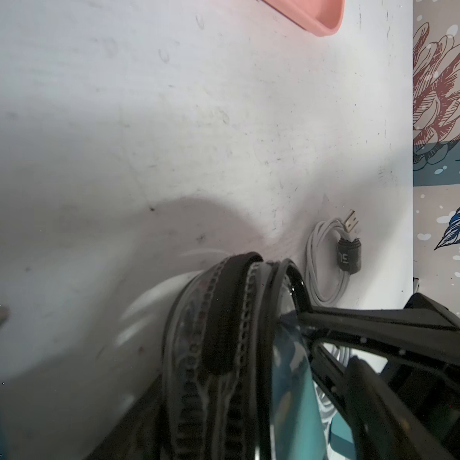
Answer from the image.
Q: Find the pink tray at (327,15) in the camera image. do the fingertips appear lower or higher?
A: Lower
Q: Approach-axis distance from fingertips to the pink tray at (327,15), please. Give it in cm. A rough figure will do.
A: 15 cm
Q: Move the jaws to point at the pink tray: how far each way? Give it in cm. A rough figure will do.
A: Right 4 cm / up 13 cm
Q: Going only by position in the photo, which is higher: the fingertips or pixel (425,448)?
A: The fingertips
